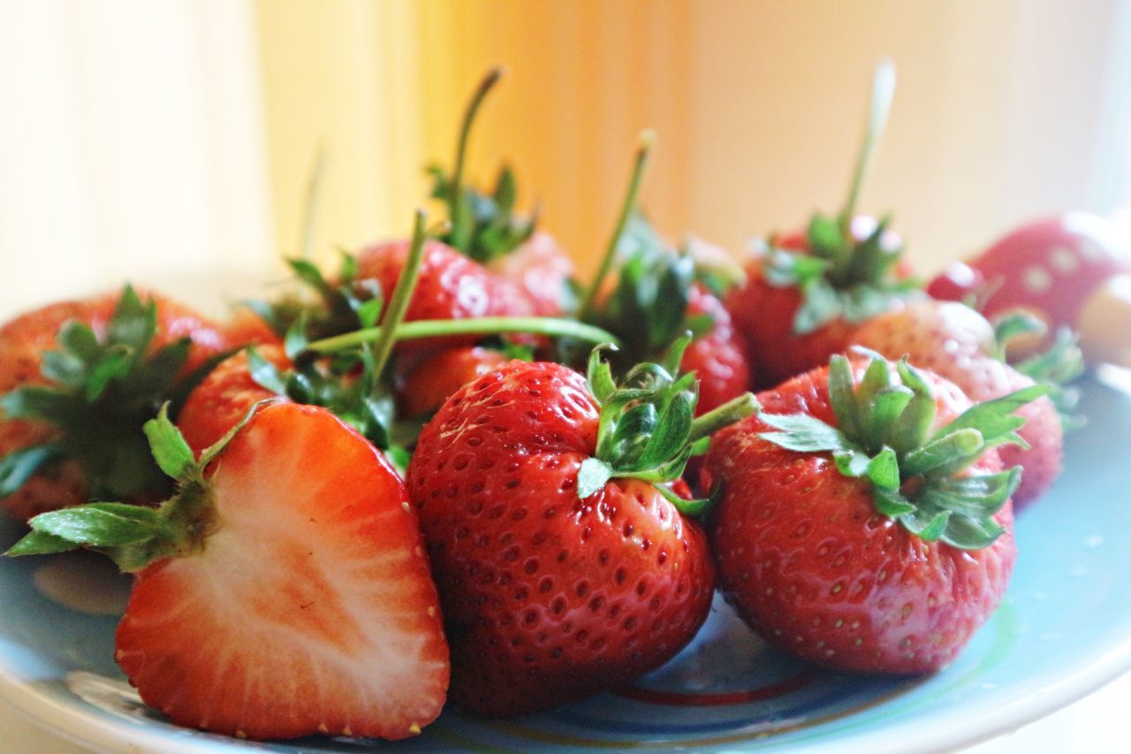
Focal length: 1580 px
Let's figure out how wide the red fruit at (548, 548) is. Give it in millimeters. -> 38 millimeters.
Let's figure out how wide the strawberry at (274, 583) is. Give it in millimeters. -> 36 millimeters.
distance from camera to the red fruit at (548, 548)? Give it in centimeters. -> 17 centimeters.
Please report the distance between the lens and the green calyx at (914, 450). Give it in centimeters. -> 19 centimeters.
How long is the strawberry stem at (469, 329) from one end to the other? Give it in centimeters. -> 4 centimeters.
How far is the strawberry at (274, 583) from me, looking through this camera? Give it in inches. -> 7 inches.
